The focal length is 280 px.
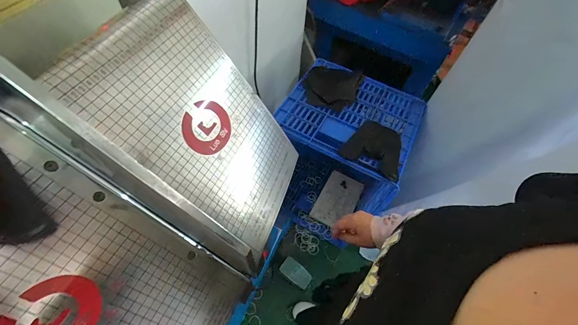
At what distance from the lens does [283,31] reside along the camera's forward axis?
3.955 feet

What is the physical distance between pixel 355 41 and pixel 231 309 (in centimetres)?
131.9

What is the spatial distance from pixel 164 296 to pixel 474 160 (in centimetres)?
91.3

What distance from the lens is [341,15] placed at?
1.195 meters

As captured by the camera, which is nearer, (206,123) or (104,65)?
(104,65)

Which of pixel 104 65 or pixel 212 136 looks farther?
pixel 212 136

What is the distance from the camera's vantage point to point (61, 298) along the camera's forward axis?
0.867ft

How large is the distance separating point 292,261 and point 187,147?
96.5 cm

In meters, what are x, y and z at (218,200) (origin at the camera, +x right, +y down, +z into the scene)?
(-0.100, 0.054, 0.392)

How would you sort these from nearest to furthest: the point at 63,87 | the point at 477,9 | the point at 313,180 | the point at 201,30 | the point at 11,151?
1. the point at 11,151
2. the point at 63,87
3. the point at 201,30
4. the point at 477,9
5. the point at 313,180

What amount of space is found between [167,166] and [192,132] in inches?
2.30

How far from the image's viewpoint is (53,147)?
26.9 cm

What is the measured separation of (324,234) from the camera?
4.284ft

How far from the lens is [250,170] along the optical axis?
0.444 m

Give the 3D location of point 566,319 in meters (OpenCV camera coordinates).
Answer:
(0.142, 0.080, 0.140)

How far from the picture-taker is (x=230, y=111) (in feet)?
1.394

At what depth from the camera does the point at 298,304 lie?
1151mm

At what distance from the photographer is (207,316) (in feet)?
1.198

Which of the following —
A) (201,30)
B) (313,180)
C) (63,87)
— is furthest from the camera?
(313,180)

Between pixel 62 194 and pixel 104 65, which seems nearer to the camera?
pixel 62 194

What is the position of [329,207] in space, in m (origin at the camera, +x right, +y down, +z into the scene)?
(0.204, 0.226, 1.370)

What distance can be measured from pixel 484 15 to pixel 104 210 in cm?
148.3

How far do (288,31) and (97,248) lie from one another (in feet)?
3.736
